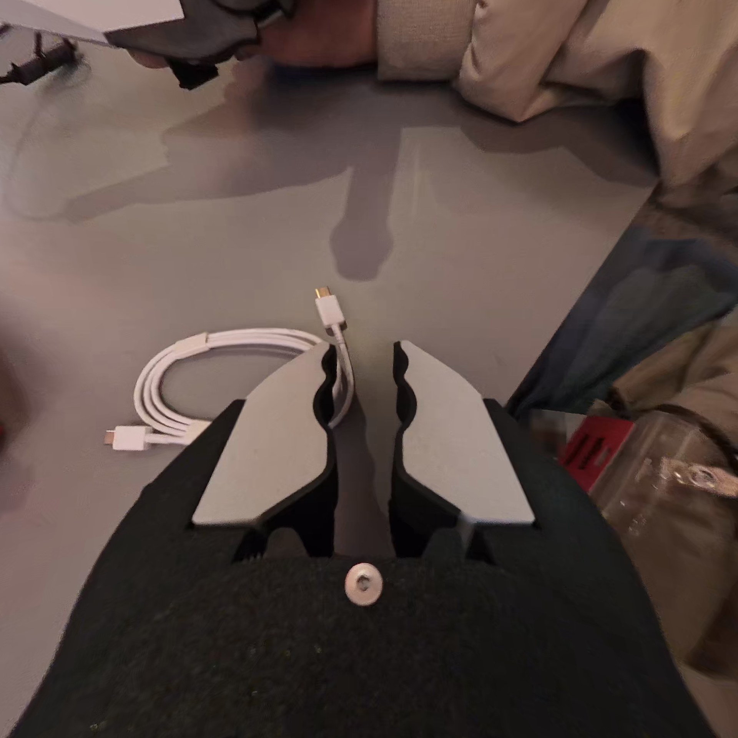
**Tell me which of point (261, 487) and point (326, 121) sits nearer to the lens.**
Point (261, 487)

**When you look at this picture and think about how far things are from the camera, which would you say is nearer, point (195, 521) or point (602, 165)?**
Point (195, 521)

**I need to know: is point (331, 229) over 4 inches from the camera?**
Yes

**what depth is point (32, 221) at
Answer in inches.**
8.5 inches

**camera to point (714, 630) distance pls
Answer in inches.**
4.8 inches

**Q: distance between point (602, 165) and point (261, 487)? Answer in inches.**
10.1 inches

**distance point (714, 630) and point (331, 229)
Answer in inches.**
10.1 inches

